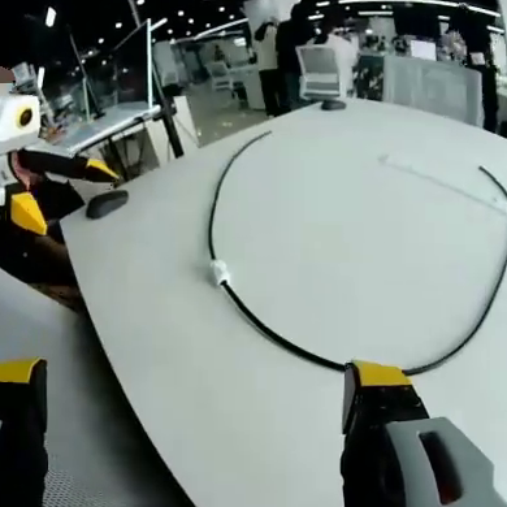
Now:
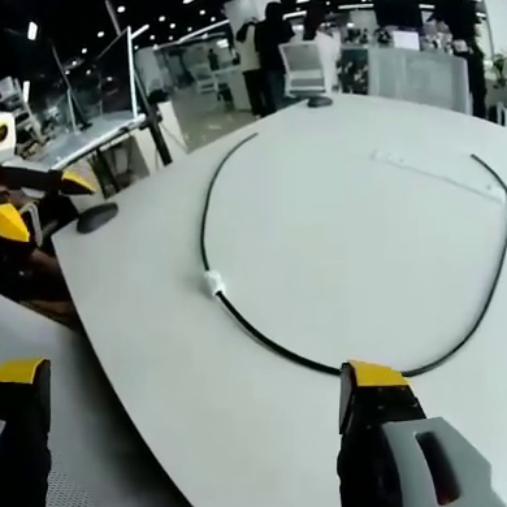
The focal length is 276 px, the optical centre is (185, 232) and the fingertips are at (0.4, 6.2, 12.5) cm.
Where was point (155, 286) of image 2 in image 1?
[161, 274]
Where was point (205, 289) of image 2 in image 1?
[211, 278]
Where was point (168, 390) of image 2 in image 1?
[171, 379]
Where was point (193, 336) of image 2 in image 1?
[197, 324]
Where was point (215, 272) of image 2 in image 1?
[221, 261]
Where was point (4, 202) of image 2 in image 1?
[22, 190]
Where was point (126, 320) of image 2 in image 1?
[132, 306]
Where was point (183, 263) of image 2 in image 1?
[191, 252]
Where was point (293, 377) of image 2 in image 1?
[296, 371]
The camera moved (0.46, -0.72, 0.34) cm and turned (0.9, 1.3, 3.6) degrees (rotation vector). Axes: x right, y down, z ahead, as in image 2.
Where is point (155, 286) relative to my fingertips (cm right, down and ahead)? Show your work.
In image 1: (161, 274)
Lens distortion: small
Corrected for the turn = (161, 274) rotated by (-0.9, -1.3, -3.6) degrees = (157, 280)
Disparity in y = 280 - 286 = -6 px, too small to triangulate
Depth ≈ 35.5 cm
Right of the camera ≈ -3.9 cm
Down from the camera ≈ 7.1 cm
From the fingertips = (right, down, depth) - fingertips = (-3.9, 7.1, 35.5) - (0.4, 6.2, 12.5) = (-4.3, 0.9, 23.0) cm
Between the fingers? no
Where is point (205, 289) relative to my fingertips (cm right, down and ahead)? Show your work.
In image 1: (211, 278)
Lens distortion: small
Corrected for the turn = (211, 278) rotated by (-0.9, -1.3, -3.6) degrees = (208, 281)
Disparity in y = 281 - 289 = -8 px, too small to triangulate
Depth ≈ 32.5 cm
Right of the camera ≈ 2.4 cm
Down from the camera ≈ 6.9 cm
From the fingertips = (right, down, depth) - fingertips = (2.4, 6.9, 32.5) - (0.4, 6.2, 12.5) = (2.0, 0.7, 20.0) cm
Between the fingers? no
